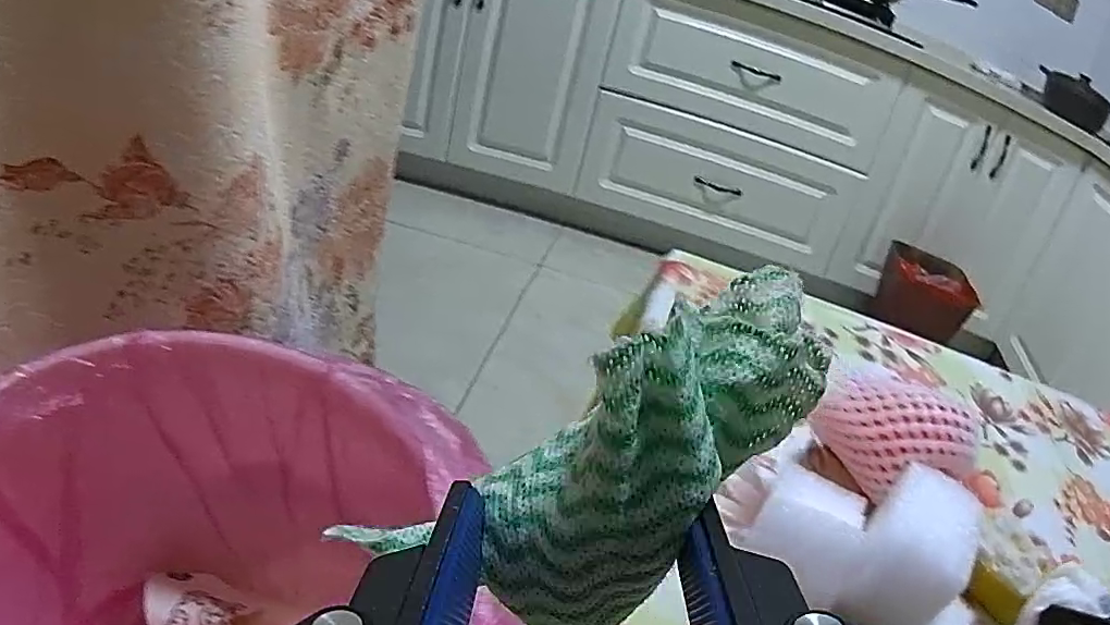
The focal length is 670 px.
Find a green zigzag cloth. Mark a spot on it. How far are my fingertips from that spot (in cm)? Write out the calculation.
Where the fingertips would meet: at (581, 514), depth ≈ 13.1 cm
Green zigzag cloth: at (588, 515), depth ≈ 10.2 cm
Ahead = object depth - fingertip depth = 10.2 - 13.1 = -2.9 cm
Right of the fingertips ≈ 0.1 cm
Down from the fingertips ≈ -0.7 cm
Total distance = √(ahead² + right² + down²) = √((-2.9)² + 0.1² + (-0.7)²) = 3.0 cm
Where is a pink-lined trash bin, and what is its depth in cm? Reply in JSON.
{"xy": [116, 462], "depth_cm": 25.5}
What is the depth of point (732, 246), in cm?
178.4
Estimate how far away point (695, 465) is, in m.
0.096
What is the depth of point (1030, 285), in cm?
161.0
